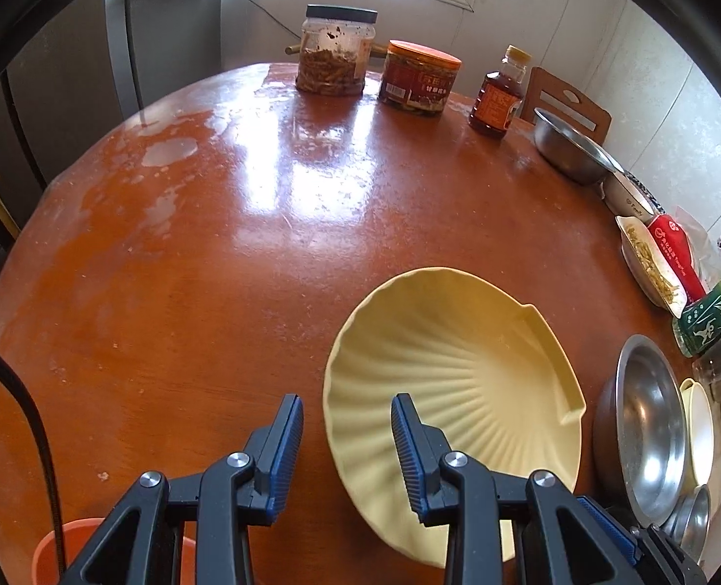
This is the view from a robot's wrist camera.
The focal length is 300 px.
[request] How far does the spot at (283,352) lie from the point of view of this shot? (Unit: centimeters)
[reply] About 15.0 cm from the camera.
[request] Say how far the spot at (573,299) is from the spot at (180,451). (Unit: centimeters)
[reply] Looks like 30.6 cm.
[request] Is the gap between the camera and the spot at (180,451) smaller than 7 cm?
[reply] No
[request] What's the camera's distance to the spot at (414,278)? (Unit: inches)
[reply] It's 6.2 in away.
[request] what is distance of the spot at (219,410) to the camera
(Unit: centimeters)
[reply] It's roughly 12.6 cm from the lens.
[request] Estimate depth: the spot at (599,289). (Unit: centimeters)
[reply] Depth: 24.0 cm.
